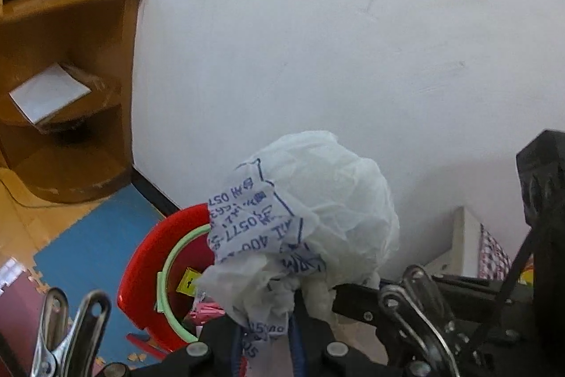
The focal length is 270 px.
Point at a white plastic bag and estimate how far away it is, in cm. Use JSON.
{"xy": [304, 213], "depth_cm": 10.0}
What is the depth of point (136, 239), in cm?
94.5
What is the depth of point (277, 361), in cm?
10.8
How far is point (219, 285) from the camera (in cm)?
9.3
